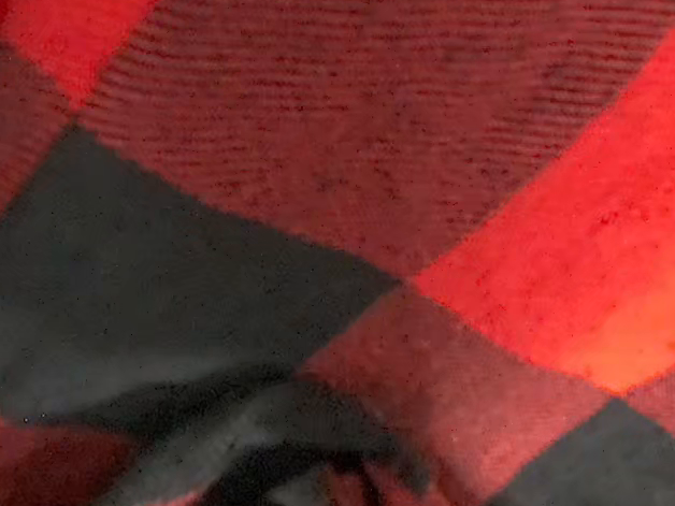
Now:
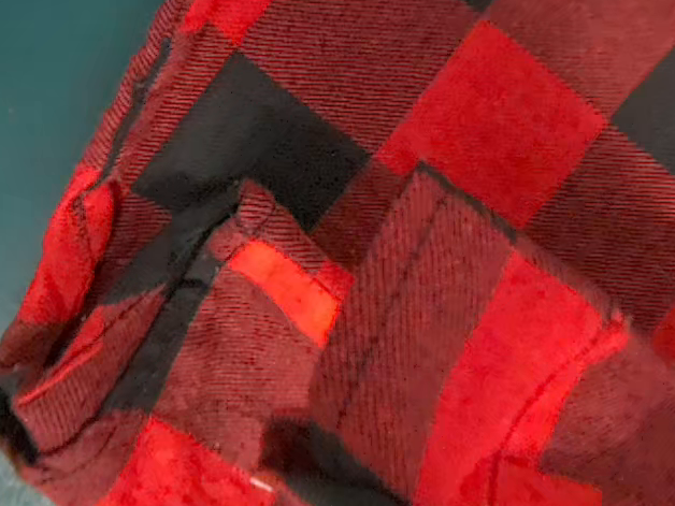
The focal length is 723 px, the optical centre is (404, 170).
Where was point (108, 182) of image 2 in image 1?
moved
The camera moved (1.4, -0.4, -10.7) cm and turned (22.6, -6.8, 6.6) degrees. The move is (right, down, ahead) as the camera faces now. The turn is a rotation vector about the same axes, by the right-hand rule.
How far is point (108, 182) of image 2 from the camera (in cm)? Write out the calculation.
Match in image 1: it moved, so can't triangulate
Estimated depth ~ 16.1 cm
